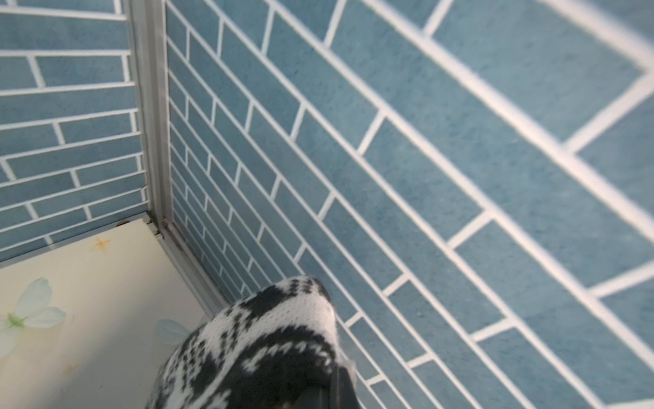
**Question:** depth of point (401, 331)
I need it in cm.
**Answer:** About 26.1 cm from the camera.

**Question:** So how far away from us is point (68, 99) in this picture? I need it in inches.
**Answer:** 13.6 in, roughly.

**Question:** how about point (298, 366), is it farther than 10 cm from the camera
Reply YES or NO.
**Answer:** NO

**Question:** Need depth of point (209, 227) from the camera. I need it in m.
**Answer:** Point (209, 227) sits about 0.486 m away.

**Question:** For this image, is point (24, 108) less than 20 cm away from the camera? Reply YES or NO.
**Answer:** NO

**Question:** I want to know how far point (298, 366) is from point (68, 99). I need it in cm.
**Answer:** I get 45.0 cm.

